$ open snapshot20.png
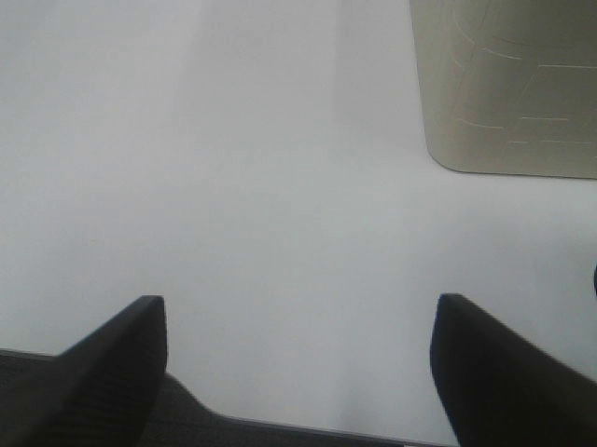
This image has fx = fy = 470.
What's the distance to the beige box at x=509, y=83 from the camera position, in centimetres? 33.4 centimetres.
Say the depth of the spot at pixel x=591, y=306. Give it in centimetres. 36.0 centimetres.
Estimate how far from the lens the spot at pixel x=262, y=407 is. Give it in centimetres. 31.8 centimetres.
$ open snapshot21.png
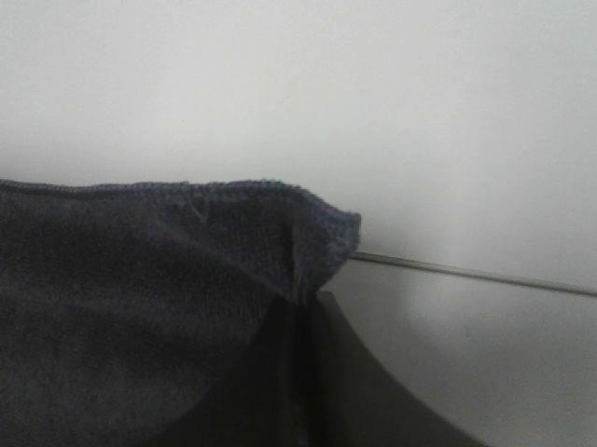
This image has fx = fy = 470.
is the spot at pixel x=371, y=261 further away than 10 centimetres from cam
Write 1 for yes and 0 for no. 1
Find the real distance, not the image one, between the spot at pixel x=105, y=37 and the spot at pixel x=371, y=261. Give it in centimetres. 19.3 centimetres.
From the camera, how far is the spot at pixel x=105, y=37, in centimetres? 25.7 centimetres.
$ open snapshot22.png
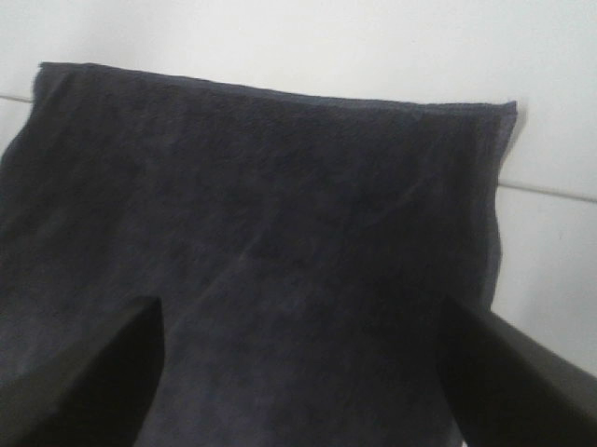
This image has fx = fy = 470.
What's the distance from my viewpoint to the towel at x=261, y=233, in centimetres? 24.4 centimetres.
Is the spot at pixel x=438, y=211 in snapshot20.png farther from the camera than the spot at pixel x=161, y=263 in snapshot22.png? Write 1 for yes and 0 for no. 1
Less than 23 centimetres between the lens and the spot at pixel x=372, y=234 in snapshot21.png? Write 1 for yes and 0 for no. 1
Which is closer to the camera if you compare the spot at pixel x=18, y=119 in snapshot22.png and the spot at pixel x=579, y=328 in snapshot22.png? The spot at pixel x=579, y=328 in snapshot22.png.
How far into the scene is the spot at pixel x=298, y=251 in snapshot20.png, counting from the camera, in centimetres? 38.1 centimetres.
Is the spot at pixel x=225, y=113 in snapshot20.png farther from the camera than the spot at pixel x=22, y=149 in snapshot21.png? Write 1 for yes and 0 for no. 1
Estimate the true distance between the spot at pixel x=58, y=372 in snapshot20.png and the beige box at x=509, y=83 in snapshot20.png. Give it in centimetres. 33.8 centimetres.
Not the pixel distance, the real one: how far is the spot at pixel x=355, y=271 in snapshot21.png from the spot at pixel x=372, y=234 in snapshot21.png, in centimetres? 1.6 centimetres.
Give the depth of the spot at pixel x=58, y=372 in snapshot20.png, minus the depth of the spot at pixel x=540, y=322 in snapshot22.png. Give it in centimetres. -11.4 centimetres.
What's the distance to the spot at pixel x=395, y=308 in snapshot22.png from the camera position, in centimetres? 21.3 centimetres.
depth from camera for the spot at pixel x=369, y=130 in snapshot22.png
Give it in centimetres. 23.9 centimetres.
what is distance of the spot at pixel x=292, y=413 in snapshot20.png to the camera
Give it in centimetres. 31.7 centimetres.
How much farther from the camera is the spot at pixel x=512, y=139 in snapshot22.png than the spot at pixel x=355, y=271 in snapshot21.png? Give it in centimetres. 4.4 centimetres.
